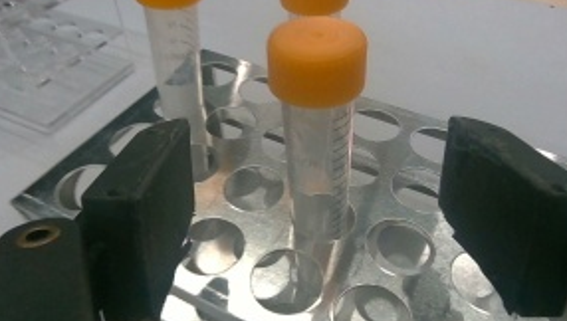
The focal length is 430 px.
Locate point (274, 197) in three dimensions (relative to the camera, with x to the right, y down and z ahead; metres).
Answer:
(-0.003, 0.011, 0.132)

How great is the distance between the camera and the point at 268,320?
10.5 cm

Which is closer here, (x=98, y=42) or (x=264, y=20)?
(x=98, y=42)

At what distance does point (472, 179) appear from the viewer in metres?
0.089

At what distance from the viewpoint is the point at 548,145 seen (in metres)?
0.258

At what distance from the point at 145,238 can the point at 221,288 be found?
0.043 m

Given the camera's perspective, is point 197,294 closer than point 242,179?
Yes

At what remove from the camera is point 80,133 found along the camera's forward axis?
0.264 metres

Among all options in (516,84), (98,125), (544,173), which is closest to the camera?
(544,173)

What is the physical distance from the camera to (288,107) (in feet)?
0.307

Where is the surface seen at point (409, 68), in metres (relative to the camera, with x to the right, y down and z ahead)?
(0.093, -0.068, 0.317)

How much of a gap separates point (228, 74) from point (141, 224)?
0.123 meters

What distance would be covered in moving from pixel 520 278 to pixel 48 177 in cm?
13.4

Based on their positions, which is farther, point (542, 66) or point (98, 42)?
point (542, 66)

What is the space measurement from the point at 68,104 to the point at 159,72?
6.38 inches

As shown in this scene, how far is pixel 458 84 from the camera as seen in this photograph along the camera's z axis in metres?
0.304

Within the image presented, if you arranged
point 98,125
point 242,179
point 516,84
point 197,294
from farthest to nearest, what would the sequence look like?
point 516,84, point 98,125, point 242,179, point 197,294

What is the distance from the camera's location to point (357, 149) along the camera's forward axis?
148 mm

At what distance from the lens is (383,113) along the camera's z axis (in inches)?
6.43

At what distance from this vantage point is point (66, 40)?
279mm

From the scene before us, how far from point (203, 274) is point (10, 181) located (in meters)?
0.178

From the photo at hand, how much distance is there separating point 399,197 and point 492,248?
5.0 centimetres

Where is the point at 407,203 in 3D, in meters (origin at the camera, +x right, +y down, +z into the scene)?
(0.038, 0.013, 0.132)
